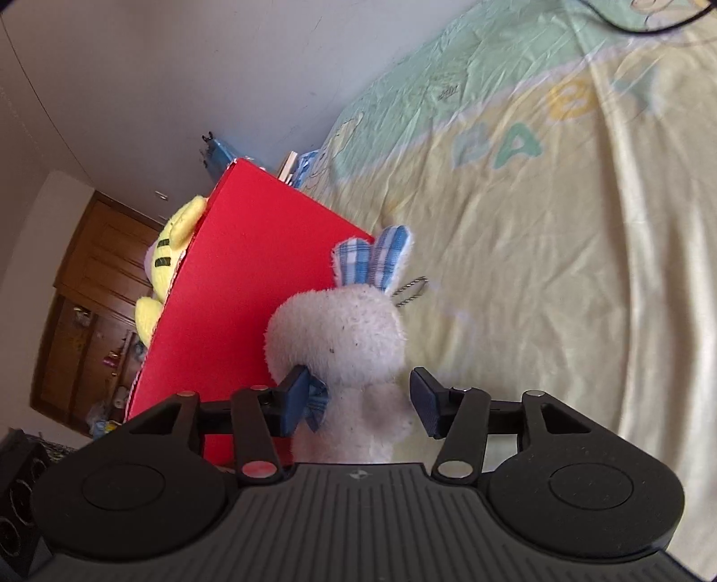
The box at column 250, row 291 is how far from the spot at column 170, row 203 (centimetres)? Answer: 196.9
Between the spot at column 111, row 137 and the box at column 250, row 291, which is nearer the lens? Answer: box at column 250, row 291
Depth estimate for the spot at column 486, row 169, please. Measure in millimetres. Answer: 191
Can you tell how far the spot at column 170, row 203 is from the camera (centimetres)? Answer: 175.3
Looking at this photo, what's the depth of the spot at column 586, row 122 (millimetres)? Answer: 133
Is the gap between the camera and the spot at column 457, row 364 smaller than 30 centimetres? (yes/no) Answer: Yes.
